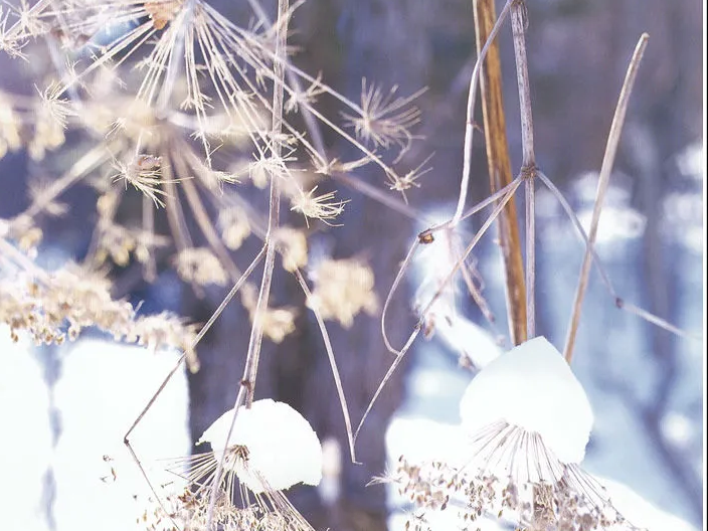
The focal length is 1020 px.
Depth to pixel [106, 211], please. Measure in centimeters.
about 49.4 centimeters
So how far away from us is the snow cap on plant seen at [527, 413] in this picture? Measure in centimeters.
about 31.9 centimeters
Which lies at the greater depth: pixel [294, 459] or pixel [647, 98]?
pixel [647, 98]
Is it the dried flower head seen at [545, 522] or pixel [177, 378] that's farther from the camera?
pixel [177, 378]
Give an estimate of the distance between pixel [177, 378] and pixel [106, 211]. Measure in centimeters.
about 9.0 centimeters
